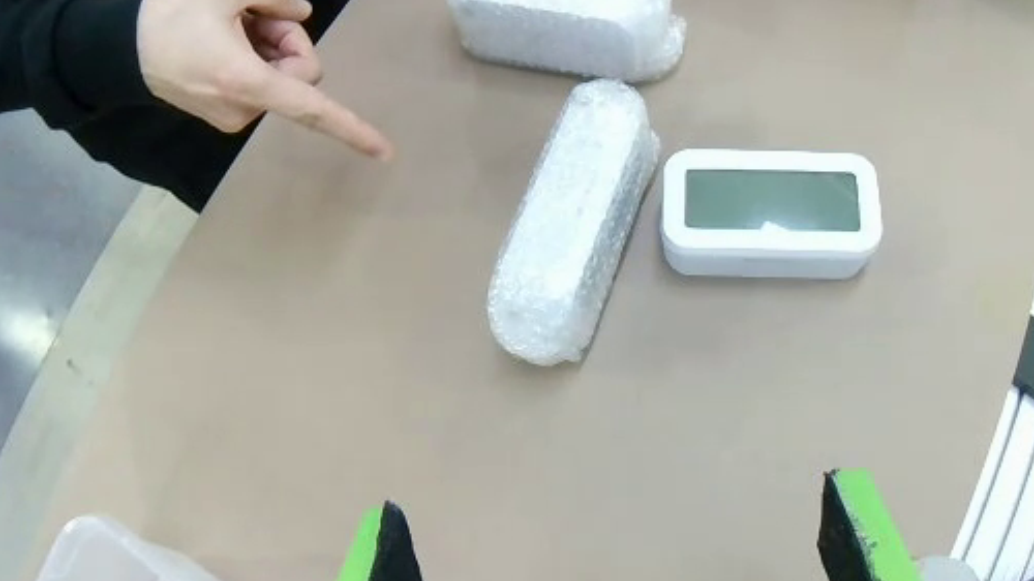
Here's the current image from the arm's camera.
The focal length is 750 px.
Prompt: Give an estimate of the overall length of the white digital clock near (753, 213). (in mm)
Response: Roughly 136 mm.

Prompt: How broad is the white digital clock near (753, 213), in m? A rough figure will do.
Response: 0.08 m or so.

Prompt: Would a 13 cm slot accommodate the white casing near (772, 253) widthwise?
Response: yes

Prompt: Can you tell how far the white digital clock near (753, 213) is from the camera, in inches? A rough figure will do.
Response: The depth is 18 in.

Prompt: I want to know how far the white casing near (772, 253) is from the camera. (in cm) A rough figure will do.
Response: About 44 cm from the camera.

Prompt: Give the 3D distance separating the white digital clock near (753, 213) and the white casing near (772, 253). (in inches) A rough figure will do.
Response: They're about 1 in apart.

